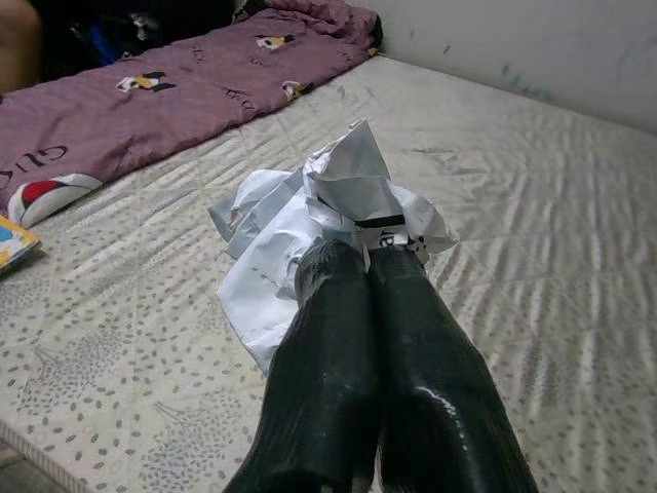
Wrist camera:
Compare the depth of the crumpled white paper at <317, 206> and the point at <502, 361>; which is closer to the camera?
the crumpled white paper at <317, 206>

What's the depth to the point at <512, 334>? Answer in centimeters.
about 54.5 centimeters

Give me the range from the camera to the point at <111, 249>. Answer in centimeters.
about 58.0 centimeters

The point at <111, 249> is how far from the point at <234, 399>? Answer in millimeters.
about 294 millimeters

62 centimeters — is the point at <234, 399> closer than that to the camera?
yes

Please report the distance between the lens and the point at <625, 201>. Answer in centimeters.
about 84.2 centimeters

